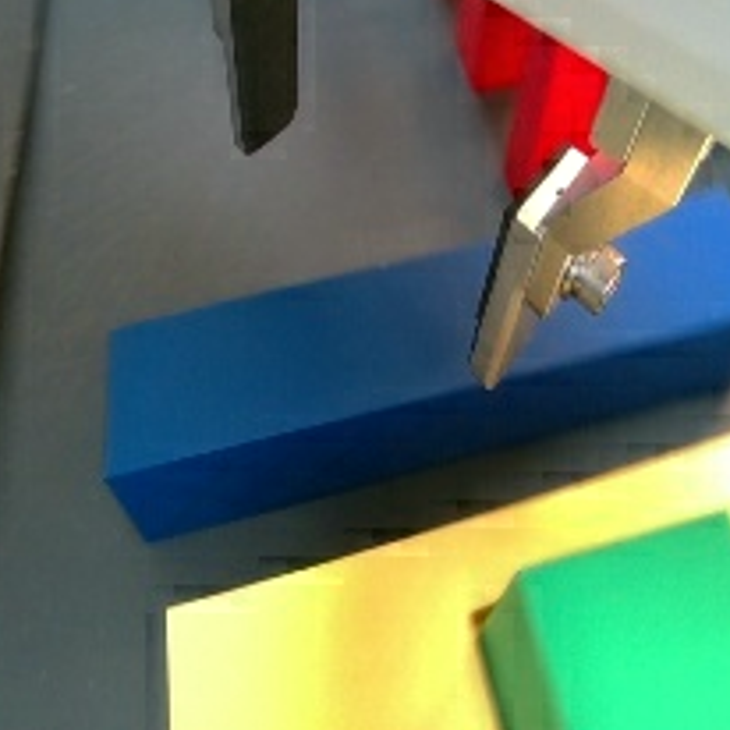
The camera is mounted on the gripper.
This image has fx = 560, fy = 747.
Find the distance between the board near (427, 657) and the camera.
Roughly 4in

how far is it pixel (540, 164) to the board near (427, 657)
Roughly 6in

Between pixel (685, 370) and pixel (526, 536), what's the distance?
Roughly 4in

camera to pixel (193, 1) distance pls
Roughly 12in

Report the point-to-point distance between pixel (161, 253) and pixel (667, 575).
Roughly 8in

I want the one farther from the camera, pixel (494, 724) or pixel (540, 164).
Pixel (540, 164)

